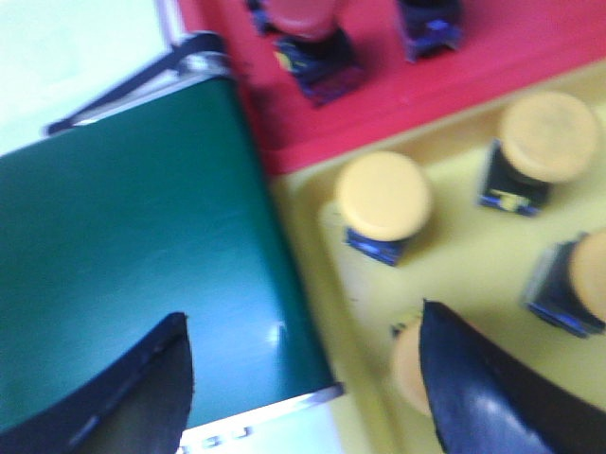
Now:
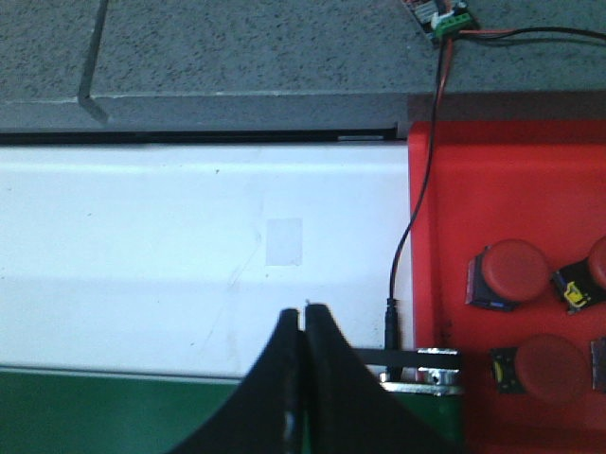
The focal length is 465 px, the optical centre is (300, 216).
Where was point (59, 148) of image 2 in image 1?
out of view
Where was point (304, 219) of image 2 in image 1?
[80, 28]
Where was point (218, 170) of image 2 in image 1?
out of view
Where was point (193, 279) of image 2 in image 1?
out of view
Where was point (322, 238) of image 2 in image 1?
[104, 39]
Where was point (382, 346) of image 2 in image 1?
hidden
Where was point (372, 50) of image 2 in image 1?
out of view
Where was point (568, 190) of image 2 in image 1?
out of view
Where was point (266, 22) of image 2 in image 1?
out of view
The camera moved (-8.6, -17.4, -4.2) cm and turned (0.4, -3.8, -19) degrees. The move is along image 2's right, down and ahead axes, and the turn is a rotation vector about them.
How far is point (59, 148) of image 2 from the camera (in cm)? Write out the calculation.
Same point in image 1: out of view, so can't triangulate
Depth ≈ 43.8 cm
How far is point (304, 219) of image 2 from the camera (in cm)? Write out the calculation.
Same point in image 1: (80, 28)
Lens distortion: small
With the camera's turn undone = (80, 28) rotated by (-0.4, 3.8, 19) degrees = (187, -19)
Disparity in y = -19 - 219 = -238 px
Pixels from centre = -19 - 216 = -235 px
Depth = (focal length * move down - pixels from centre * move ahead) / disparity = (465 * (-17.4) - (-235) * (-4.2)) / (-238) = (-8091 - 987) / (-238) = -9078 / (-238) = 38.1 cm
